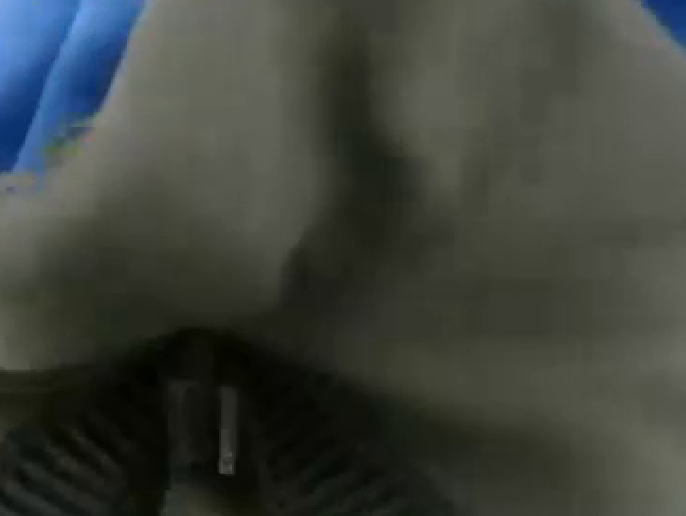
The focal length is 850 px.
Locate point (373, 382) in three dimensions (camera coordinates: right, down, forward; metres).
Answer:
(0.004, 0.019, 0.129)

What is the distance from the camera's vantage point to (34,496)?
0.301 ft

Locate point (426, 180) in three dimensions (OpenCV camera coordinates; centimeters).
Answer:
(1.2, -1.1, 12.3)

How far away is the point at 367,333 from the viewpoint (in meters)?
0.13

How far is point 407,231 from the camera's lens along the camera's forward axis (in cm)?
12.6

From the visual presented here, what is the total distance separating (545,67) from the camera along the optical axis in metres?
0.12

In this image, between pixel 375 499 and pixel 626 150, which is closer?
pixel 375 499

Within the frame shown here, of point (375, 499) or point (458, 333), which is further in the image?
point (458, 333)

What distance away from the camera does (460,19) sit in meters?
0.12

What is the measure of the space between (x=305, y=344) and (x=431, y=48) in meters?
0.05

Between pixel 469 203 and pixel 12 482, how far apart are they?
71 mm

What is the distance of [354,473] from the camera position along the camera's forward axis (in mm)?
100

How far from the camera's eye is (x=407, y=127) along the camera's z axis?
4.70 inches

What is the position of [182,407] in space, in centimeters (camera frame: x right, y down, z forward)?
(-2.2, 2.1, 11.7)

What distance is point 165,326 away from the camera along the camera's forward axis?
0.415ft

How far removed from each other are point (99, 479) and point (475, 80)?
0.233ft

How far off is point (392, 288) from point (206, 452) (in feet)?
0.12

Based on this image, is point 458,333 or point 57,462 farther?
point 458,333

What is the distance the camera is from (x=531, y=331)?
0.13m
